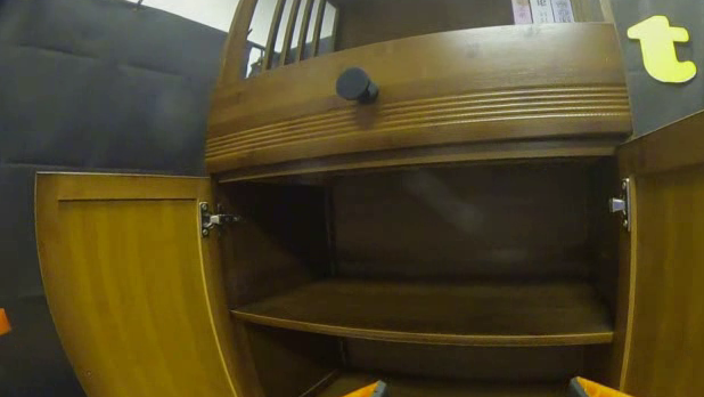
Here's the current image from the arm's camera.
Operator: Which of the brown wooden double-door shoe cabinet at x=428, y=237 and pixel x=673, y=298 is the camera farther from?
Robot: The brown wooden double-door shoe cabinet at x=428, y=237.
Operator: State how much farther from the camera pixel x=442, y=284 is than pixel x=479, y=34. No need to be exact.
Robot: Approx. 226mm.
Operator: Kindly provide the distance between pixel x=344, y=290 and the brown wooden double-door shoe cabinet at x=428, y=237. No need to be exact.
Robot: Approx. 194mm.
Operator: I'd like the distance from the camera to pixel x=327, y=130. No need to be exact.
Robot: Approx. 419mm.
Operator: How far is pixel x=690, y=107 from me, looking through this camera? No need to be exact.
Robot: Approx. 677mm.
Operator: At what distance from the camera does pixel x=344, y=290 appear? No need to be exact.
Robot: Approx. 596mm.
